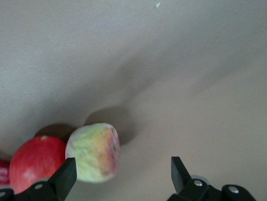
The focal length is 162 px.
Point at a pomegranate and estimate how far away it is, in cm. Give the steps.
Pixel: (33, 160)
Edge pixels: (26, 142), (45, 177)
Size in the image = √((45 − 26)² + (177 − 142)²) = 40 px
Physical size ≈ 5.1 cm
Depth = focal length × physical size / size in the image = 162 × 5.1 / 40 = 20.7 cm
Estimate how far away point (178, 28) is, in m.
0.20
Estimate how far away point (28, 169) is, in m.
0.19
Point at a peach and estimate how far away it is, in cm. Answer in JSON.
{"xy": [93, 153], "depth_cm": 19.6}
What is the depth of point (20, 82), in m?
0.21
